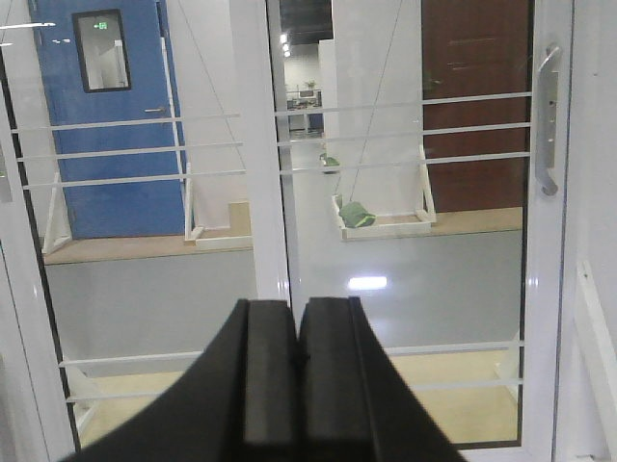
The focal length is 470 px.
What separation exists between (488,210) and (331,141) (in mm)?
396

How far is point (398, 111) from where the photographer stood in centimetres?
104.9

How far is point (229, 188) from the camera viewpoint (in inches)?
43.48

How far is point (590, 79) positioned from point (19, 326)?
1.432 metres

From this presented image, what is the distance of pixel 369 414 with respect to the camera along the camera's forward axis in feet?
0.238

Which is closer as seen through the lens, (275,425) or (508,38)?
(275,425)

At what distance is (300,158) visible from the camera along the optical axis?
1.068 meters

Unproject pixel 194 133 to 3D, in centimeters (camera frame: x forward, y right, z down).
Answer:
(109.1, -23.6, -17.8)

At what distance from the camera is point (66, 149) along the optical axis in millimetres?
1115

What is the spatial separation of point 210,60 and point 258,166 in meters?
0.255

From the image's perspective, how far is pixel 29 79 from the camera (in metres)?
1.072

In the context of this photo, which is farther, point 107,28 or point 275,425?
point 107,28

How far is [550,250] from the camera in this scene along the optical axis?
1101mm

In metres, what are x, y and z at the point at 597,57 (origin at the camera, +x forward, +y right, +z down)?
(1.011, 0.633, -0.325)

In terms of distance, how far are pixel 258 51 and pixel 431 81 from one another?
379mm

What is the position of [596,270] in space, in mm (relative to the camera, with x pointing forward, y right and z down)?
(1103, 687, 139)

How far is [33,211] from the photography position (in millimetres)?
1144

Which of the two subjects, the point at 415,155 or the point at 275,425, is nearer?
the point at 275,425

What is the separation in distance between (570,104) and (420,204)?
371 millimetres

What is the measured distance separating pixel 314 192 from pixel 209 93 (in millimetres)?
324

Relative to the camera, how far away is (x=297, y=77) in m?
1.036
